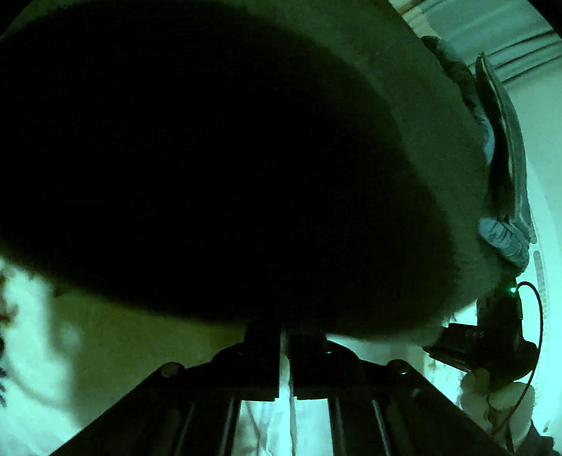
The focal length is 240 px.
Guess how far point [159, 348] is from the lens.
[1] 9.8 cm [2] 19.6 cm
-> 1
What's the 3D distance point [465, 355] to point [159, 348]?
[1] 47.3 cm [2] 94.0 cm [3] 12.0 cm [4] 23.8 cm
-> 4
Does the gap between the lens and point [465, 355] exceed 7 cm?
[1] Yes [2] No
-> 1
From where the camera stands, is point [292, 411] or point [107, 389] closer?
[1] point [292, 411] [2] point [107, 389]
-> 2
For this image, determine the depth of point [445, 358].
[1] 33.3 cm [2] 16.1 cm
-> 2
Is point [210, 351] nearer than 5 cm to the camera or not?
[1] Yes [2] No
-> 2
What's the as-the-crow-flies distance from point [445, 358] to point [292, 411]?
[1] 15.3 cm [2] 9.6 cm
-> 1
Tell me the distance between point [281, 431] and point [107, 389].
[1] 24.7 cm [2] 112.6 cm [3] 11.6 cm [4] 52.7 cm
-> 3
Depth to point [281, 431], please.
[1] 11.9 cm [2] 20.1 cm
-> 1
